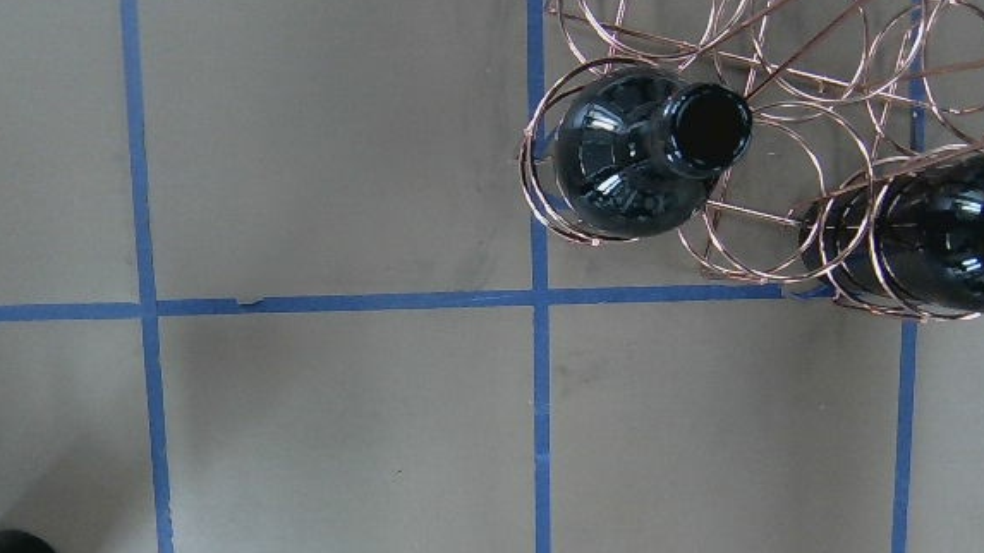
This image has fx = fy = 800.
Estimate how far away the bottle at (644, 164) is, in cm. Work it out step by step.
Real size ≈ 6.9 cm
Endpoints: (624, 237), (671, 74)
Size in pixels = √((671 - 624)² + (237 - 74)²) = 170 px
Distance from the camera = focal length · real size / size in pixels = 800 · 6.9 / 170 = 32.5 cm
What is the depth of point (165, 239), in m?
0.491
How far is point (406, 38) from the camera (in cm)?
47.8
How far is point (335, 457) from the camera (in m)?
0.512
